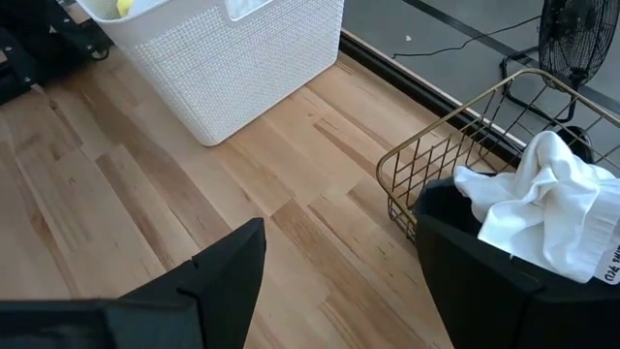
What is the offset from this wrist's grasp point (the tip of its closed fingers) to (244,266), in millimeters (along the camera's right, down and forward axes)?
(-29, 5, -27)

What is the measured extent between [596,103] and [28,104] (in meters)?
2.01

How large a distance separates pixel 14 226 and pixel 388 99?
0.54m

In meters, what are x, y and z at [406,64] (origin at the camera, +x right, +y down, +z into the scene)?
(0.481, -0.585, 1.668)

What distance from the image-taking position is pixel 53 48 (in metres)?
0.53

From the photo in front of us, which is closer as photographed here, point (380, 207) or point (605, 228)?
point (605, 228)

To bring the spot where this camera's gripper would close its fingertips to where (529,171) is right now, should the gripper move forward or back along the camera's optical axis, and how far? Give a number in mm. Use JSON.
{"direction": "forward", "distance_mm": 170}

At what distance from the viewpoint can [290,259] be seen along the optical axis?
0.36 metres

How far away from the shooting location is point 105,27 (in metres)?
0.26

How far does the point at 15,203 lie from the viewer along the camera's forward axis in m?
0.43

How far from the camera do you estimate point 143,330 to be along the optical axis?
0.139 feet

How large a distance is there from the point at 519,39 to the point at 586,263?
192.0cm

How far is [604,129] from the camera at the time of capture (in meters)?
1.41

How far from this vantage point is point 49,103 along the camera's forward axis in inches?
20.25

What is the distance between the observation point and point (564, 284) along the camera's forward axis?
2.42 inches

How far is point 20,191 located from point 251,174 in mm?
328

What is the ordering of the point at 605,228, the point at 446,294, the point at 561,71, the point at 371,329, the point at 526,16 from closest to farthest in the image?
the point at 446,294, the point at 605,228, the point at 371,329, the point at 561,71, the point at 526,16

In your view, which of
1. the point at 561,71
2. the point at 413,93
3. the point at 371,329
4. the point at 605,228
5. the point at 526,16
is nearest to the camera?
the point at 605,228

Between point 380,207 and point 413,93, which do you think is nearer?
point 380,207

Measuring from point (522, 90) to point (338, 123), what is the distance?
1.43 m

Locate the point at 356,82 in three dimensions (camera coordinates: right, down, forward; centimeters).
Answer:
(6.2, -14.2, 48.8)

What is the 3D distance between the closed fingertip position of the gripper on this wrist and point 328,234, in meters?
0.27

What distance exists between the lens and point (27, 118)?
501 mm

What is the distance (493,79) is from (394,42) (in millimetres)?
559

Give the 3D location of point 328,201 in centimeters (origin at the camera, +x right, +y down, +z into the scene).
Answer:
(1.6, 3.4, 39.7)

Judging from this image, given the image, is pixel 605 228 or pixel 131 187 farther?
pixel 131 187

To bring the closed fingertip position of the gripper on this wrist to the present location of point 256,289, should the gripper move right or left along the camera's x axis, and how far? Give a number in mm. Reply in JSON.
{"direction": "left", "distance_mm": 29}
